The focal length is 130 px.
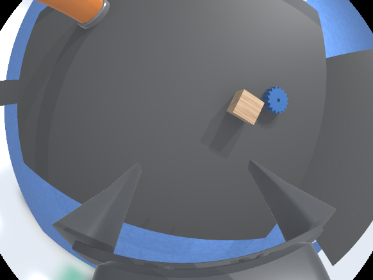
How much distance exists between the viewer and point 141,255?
1305 mm

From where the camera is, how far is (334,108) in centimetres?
31.1

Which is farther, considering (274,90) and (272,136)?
(272,136)

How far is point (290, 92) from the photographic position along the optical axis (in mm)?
203

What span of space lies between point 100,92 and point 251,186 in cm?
37.3

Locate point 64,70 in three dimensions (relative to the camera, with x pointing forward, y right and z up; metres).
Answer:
(0.208, -0.309, 0.178)

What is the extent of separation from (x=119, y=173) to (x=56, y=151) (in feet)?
0.786

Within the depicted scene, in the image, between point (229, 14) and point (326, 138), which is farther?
point (326, 138)

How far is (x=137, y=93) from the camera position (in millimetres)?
221

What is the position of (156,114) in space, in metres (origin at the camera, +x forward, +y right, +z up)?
(0.229, -0.052, 0.045)

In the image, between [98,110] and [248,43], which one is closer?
[248,43]

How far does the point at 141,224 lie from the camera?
0.303 m

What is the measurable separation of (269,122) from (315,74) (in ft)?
0.628

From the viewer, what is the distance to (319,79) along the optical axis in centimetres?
18.6

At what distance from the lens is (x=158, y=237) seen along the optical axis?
3.757 ft

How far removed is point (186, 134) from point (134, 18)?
0.871ft

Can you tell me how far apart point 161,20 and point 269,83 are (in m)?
0.238

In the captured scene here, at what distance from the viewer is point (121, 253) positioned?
1346 millimetres

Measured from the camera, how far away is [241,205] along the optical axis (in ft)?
0.888

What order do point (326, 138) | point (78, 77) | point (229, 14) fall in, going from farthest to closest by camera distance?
1. point (326, 138)
2. point (78, 77)
3. point (229, 14)

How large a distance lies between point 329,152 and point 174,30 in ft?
2.224

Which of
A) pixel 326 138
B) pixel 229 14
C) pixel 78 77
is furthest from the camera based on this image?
pixel 326 138

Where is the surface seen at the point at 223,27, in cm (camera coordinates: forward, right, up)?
(18.2, 6.8, 21.0)
